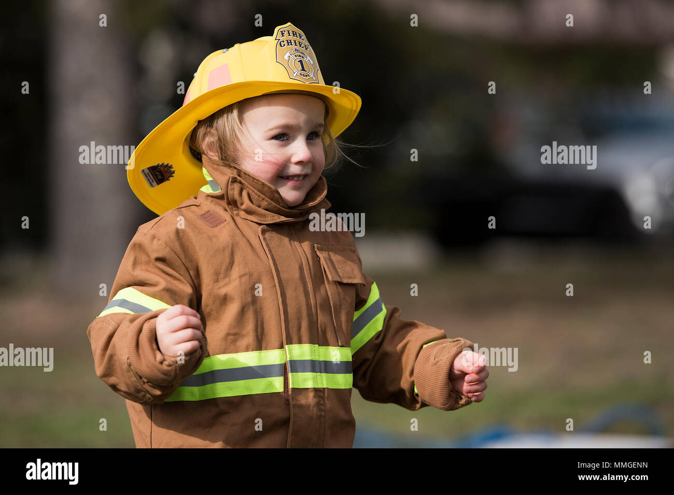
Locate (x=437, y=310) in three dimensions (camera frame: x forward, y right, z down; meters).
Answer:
(8.60, 1.09, 0.68)

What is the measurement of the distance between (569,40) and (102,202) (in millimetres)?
6317

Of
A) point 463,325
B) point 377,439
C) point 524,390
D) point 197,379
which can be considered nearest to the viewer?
point 197,379

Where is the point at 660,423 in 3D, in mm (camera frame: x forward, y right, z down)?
(5148, 2104, 1144)

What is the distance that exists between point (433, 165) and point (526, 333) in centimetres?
560

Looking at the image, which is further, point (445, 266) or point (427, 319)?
point (445, 266)

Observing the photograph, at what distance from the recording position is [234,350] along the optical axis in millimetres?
2139

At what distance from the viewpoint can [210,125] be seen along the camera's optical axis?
245 cm

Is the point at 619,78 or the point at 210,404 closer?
the point at 210,404

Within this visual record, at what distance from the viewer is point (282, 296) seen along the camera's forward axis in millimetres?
2201

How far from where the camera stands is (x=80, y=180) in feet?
29.3

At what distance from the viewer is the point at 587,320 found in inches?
319

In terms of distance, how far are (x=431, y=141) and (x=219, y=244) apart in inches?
418

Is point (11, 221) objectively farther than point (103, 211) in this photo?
Yes

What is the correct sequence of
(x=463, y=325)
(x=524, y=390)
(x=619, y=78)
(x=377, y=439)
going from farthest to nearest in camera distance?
(x=619, y=78), (x=463, y=325), (x=524, y=390), (x=377, y=439)

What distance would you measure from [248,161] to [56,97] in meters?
7.40

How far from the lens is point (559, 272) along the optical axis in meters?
10.9

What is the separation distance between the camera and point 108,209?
8.84 m

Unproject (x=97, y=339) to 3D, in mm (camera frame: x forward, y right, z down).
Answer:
(2041, -617, 237)

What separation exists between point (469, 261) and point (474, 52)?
3.20 metres

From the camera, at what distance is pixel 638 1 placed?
9.59 meters

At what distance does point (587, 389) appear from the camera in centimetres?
607

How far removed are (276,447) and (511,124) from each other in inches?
467
